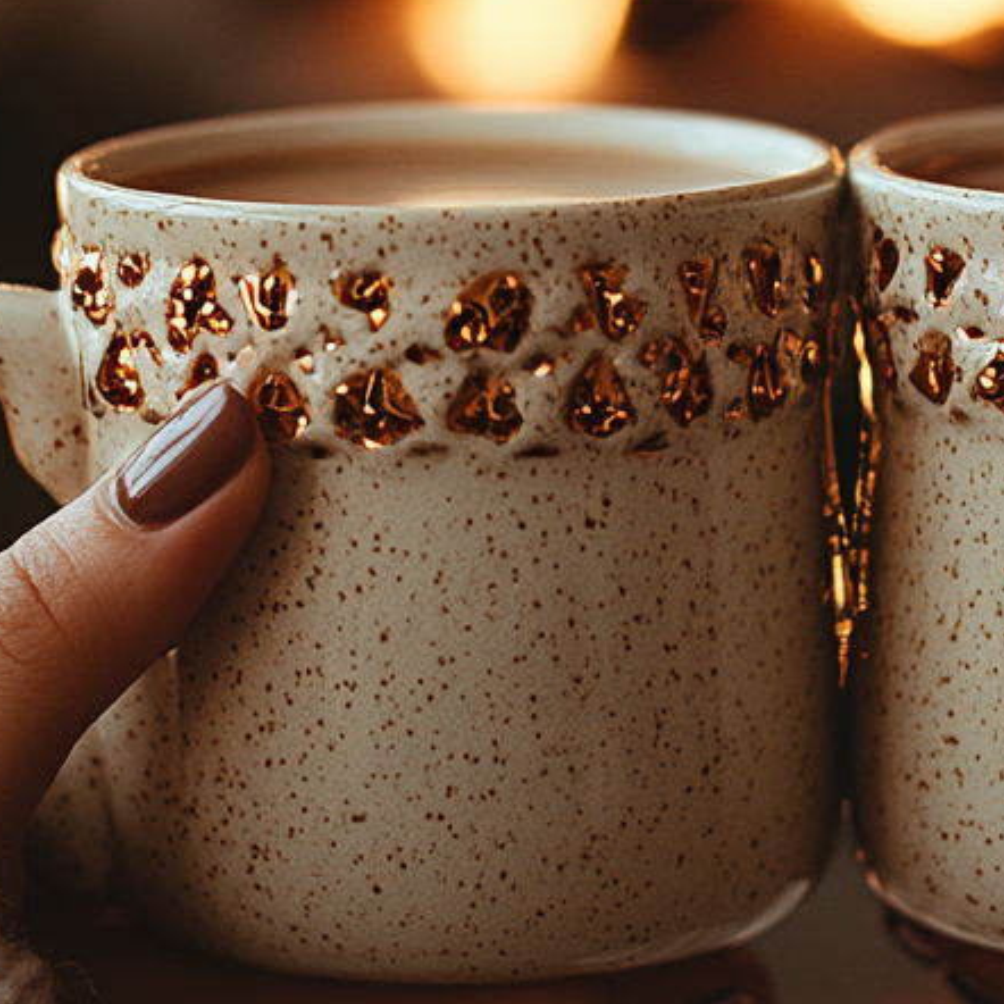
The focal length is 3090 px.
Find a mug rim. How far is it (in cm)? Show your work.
Location: (455, 126)
Opposite edges: (64, 160), (839, 153)
Span in pixels = √((839 - 64)² + (160 - 153)²) = 775 px
Actual span ≈ 9.3 cm
Distance from the camera = focal length × actual span / span in pixels = 3090 × 9.3 / 775 = 37.1 cm
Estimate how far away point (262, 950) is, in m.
0.34
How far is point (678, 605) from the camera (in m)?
0.33
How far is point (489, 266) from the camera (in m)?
0.32
